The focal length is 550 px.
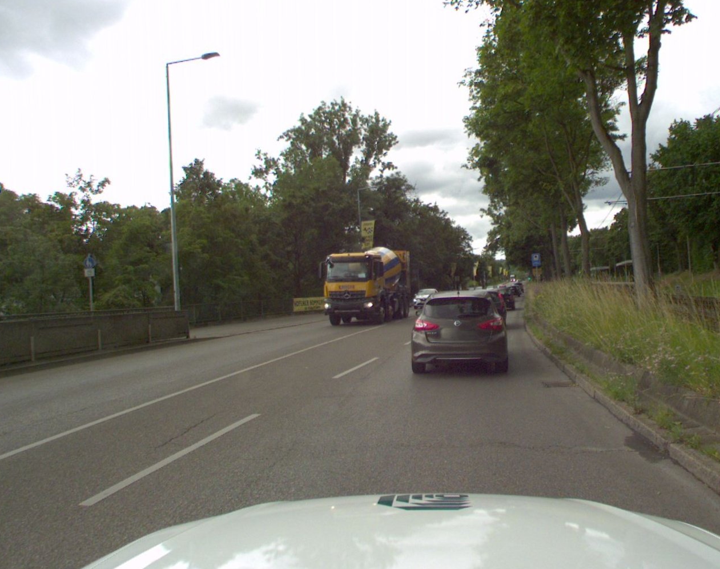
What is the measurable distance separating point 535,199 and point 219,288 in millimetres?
21038

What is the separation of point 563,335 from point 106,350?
38.0 feet

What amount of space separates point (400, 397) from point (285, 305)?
34.0 metres

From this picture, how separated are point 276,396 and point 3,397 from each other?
174 inches

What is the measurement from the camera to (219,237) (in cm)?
3385

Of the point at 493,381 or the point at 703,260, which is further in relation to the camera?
the point at 703,260

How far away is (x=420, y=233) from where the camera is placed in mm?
67935

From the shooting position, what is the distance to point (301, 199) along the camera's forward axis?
145 ft

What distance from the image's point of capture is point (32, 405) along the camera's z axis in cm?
841

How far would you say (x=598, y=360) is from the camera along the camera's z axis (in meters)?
8.86

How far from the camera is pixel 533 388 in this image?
26.7ft

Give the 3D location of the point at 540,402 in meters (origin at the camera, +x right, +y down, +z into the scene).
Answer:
(2.39, 1.53, 7.08)

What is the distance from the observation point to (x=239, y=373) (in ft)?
35.6

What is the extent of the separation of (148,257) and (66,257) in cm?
357

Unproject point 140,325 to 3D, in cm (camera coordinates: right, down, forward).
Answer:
(-622, 117, 1671)

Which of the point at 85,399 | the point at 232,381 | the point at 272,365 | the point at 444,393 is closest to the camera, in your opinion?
the point at 444,393

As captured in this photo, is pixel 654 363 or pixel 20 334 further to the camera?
pixel 20 334

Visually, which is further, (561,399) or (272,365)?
(272,365)

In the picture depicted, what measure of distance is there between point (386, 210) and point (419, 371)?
56.3 meters

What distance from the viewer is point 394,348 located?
48.2ft

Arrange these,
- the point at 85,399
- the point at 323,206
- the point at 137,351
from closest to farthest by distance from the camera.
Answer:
the point at 85,399, the point at 137,351, the point at 323,206

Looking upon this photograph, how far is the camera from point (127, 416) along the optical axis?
7.46 metres

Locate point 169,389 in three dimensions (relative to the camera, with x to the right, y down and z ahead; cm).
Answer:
(-301, 167, 932)
